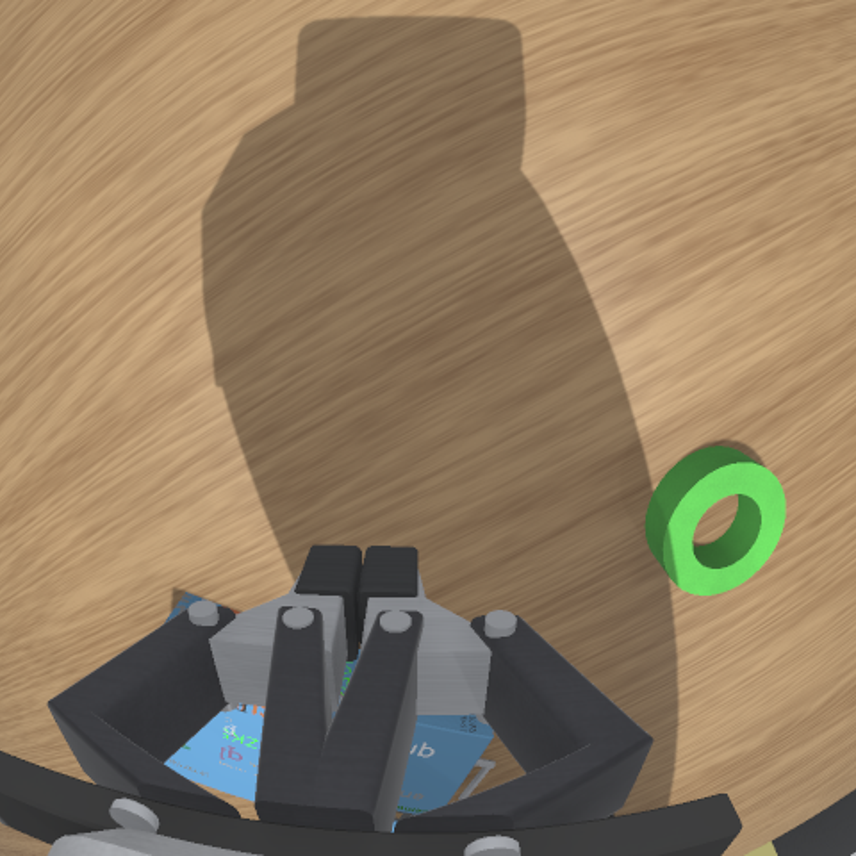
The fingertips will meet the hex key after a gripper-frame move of 44 millimeters to the right, 186 millimeters down and 87 millimeters forward.
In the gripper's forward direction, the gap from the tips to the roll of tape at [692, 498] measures 70 millimeters.
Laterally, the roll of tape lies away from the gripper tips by 109 millimeters to the right.
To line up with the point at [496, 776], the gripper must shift right.
